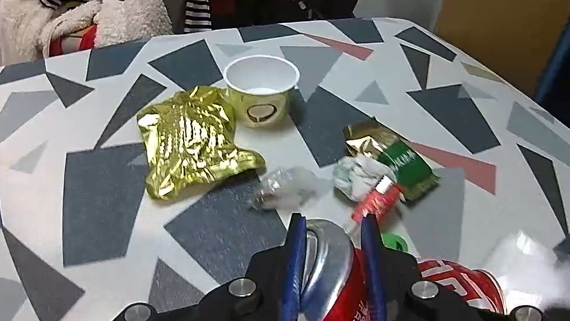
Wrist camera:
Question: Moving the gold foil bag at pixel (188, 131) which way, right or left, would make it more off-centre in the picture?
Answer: left

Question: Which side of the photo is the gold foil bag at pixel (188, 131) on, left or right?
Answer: left

